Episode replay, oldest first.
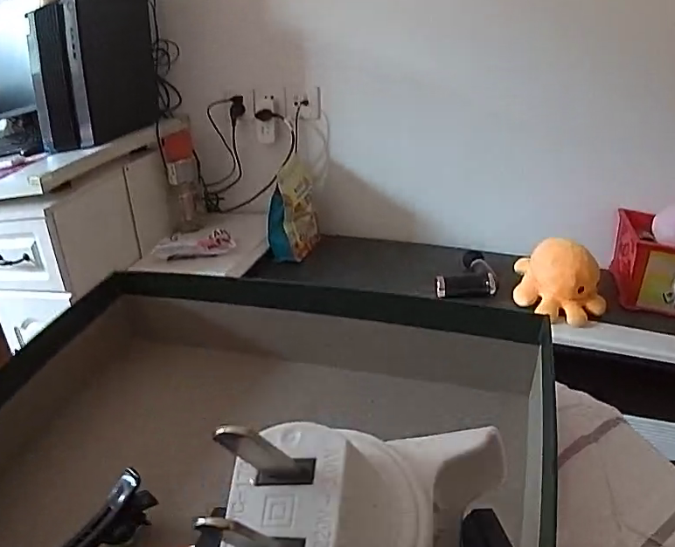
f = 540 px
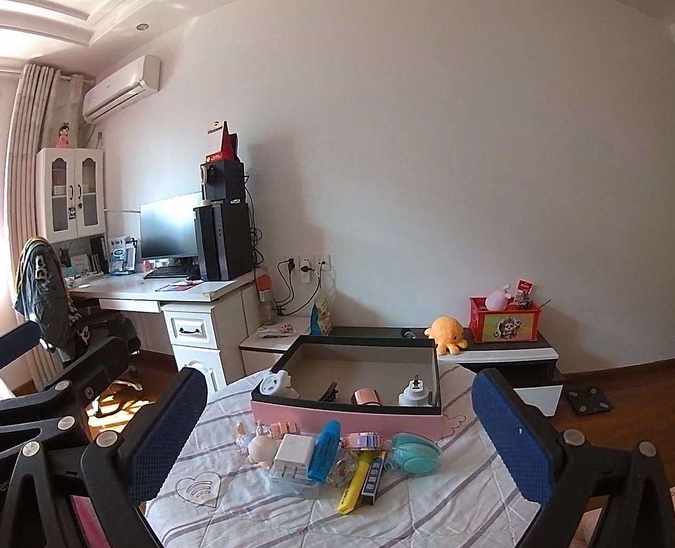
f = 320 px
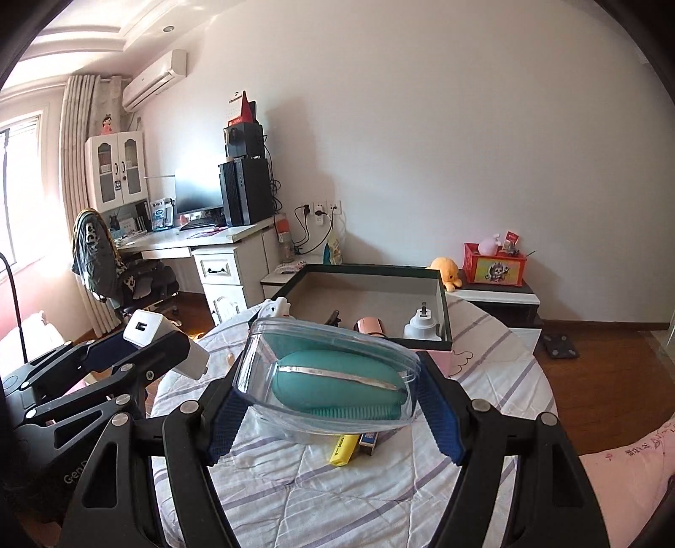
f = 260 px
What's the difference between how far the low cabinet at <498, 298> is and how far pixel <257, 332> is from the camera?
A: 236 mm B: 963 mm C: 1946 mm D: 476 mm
B
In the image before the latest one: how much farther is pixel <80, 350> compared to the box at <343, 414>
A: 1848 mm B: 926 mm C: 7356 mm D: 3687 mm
B
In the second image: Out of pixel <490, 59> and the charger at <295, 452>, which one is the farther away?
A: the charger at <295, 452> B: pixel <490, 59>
B
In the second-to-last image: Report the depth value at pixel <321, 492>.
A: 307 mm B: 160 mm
A
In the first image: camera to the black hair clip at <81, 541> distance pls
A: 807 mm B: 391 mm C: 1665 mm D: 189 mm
D
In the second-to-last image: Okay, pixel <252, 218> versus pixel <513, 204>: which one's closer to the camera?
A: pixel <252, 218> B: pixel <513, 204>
B
